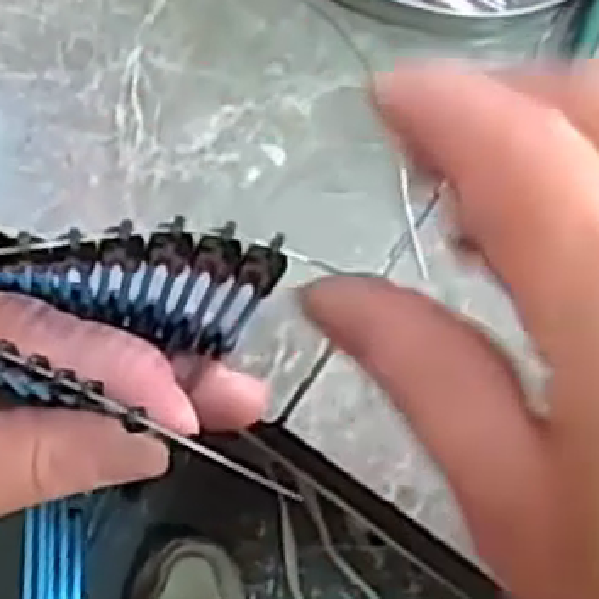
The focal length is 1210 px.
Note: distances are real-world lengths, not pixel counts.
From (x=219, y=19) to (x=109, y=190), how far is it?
2.58 inches

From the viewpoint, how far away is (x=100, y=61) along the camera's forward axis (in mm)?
366

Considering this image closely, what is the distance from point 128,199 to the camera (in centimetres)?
36.4

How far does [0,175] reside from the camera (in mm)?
359

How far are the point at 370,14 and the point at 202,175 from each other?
7.5cm

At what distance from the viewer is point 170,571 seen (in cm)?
110.0

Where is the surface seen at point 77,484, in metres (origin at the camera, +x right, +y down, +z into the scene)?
(-0.048, 0.040, 0.259)

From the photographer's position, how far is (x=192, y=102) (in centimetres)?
37.1

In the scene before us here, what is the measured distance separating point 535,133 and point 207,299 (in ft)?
0.350

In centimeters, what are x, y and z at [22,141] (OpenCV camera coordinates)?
(-8.4, -4.8, 36.1)

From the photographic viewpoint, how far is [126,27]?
369 mm

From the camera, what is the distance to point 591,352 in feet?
0.543

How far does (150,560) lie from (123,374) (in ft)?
2.909

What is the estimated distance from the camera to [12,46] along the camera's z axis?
36.2cm

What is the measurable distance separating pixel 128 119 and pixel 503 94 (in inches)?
7.97

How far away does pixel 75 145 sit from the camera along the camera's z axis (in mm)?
363

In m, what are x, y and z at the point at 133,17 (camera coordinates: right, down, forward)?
(-0.052, -0.088, 0.370)
